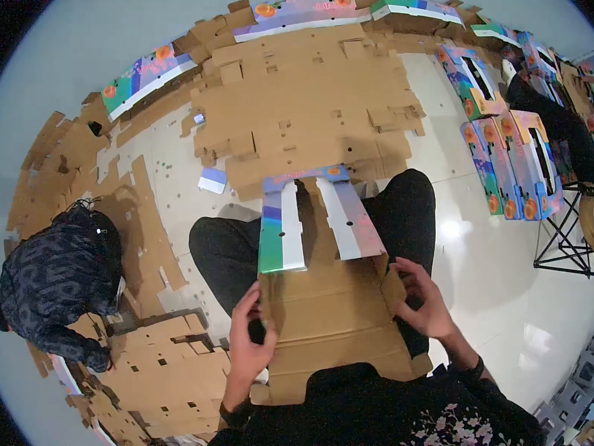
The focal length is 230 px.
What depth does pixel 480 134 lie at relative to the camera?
63.6 centimetres

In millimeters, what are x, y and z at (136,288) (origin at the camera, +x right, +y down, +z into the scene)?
(-733, 278, 816)

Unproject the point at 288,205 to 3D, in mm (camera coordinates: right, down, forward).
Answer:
(-21, -42, 555)

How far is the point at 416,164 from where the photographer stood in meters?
0.734

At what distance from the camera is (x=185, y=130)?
31.98 inches

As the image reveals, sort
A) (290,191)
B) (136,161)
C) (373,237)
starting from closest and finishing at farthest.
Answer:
1. (373,237)
2. (290,191)
3. (136,161)

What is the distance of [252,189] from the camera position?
772mm

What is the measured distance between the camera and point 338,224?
473mm

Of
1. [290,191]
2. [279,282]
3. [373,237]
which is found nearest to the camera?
[373,237]

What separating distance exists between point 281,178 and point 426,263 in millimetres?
471

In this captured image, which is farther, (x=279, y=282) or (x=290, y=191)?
(x=290, y=191)

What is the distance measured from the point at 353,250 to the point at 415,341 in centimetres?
24.7

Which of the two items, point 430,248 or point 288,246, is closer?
point 288,246

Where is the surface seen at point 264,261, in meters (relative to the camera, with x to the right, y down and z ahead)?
(-0.062, 0.073, 0.425)

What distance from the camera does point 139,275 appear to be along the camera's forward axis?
2.683 feet

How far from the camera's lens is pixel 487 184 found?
0.690m

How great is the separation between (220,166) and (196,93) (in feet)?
1.095

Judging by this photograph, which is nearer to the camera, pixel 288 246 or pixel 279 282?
pixel 288 246

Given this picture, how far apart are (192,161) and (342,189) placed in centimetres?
58.8

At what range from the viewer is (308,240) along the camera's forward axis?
1.955 feet

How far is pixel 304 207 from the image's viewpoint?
680 mm

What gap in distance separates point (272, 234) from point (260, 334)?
212 millimetres

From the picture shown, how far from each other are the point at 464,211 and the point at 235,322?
34.85 inches
